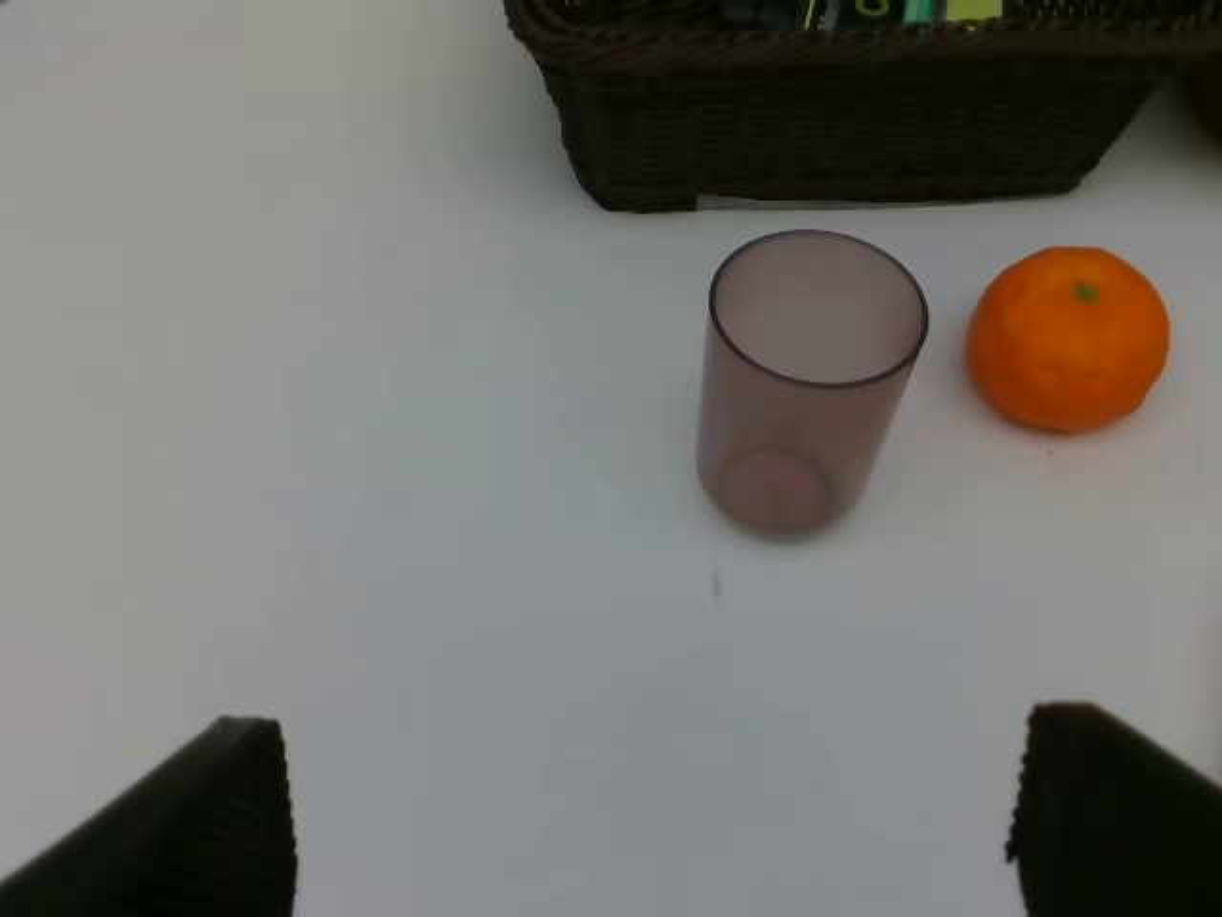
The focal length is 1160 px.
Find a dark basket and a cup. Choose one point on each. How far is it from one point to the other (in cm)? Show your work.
Dark basket: at (684, 106), depth ≈ 47.3 cm
Cup: at (816, 316), depth ≈ 39.5 cm
Gap across the image ≈ 10.2 cm
Depth gap = 47.3 - 39.5 = 7.8 cm
Straight-line distance = √(gap across the image² + depth gap²) = √(10.2² + 7.8²) = 12.8 cm
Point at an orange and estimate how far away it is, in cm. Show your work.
Pixel: (1072, 329)
Edges: (1068, 249), (1068, 430)
Apparent span = 430 - 249 = 181 px
Physical span ≈ 7.1 cm
Depth = focal length · physical span / apparent span = 1160 · 7.1 / 181 = 45.5 cm
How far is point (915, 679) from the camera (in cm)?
39.9
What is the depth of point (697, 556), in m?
0.427
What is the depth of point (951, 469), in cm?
44.9
